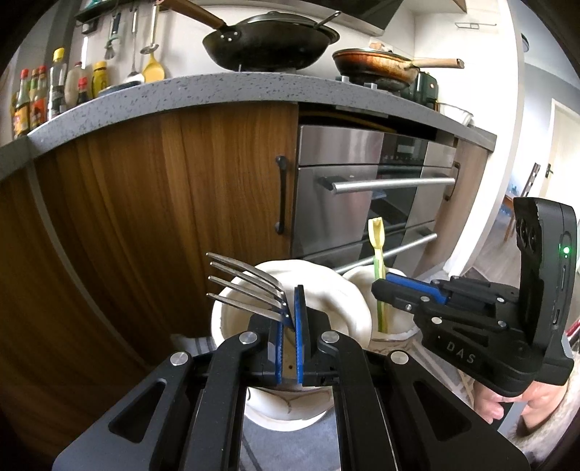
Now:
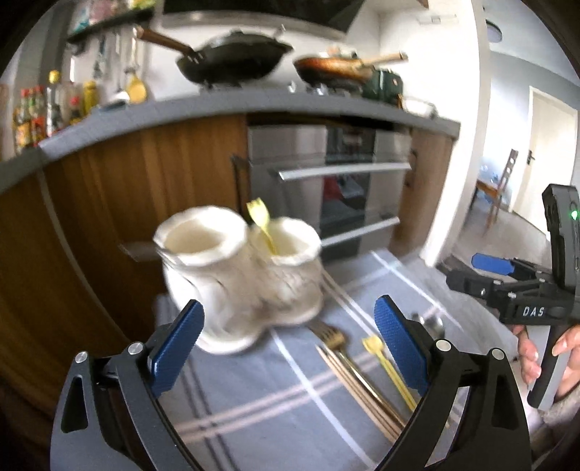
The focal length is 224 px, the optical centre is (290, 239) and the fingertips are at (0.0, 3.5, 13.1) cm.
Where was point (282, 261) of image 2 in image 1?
[392, 337]
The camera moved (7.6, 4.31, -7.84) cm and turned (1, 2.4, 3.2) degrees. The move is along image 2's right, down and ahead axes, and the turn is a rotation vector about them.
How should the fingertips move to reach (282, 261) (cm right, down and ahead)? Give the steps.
Same point in image 1: (392, 337)
Lens distortion: too large to triangulate
Depth by eye ~ 21.4 cm
Right of the camera = (x - centre x) * depth / focal length = (282 - 290) * 21.4 / 224 = -0.8 cm
Down from the camera = (y - centre y) * depth / focal length = (261 - 239) * 21.4 / 224 = 2.1 cm
From the fingertips = (right, down, depth) - fingertips = (-0.8, 2.1, 21.4) - (0.0, 3.5, 13.1) = (-0.8, -1.4, 8.3) cm
Would closing now pinch that exact spot? no
